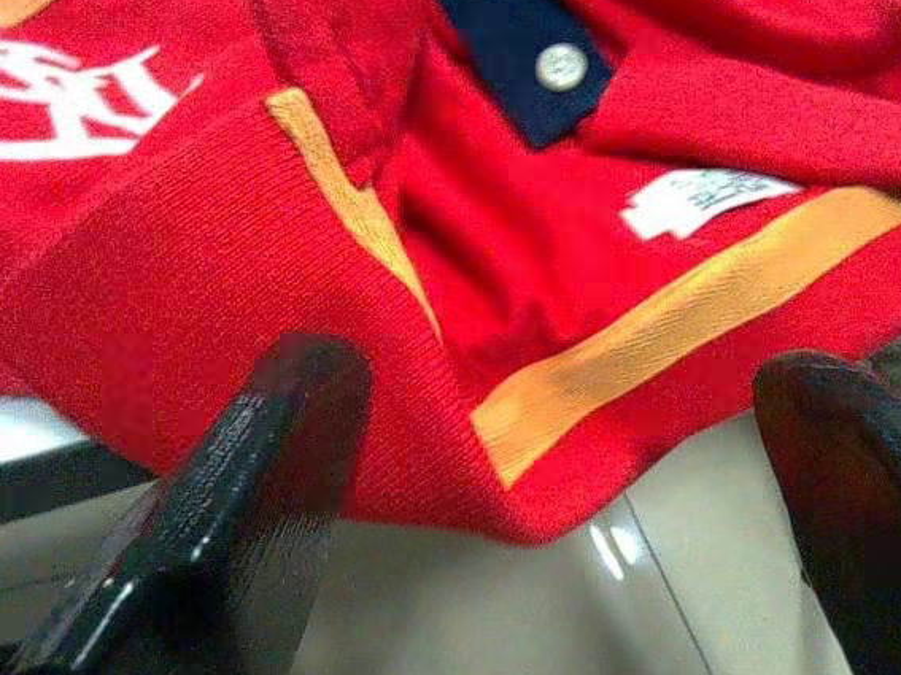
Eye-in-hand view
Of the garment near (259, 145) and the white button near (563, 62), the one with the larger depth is the white button.
